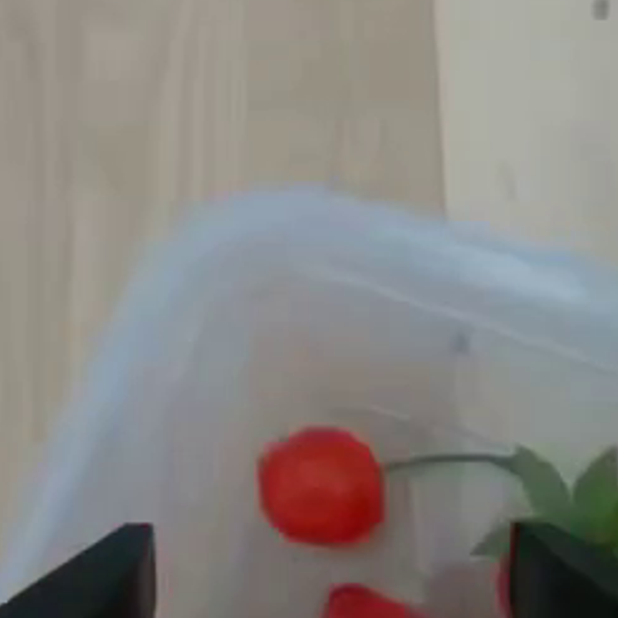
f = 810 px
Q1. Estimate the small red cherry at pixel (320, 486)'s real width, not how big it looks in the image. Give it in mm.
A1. Approx. 25 mm.

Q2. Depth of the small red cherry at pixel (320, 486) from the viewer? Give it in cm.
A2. Approx. 15.5 cm.

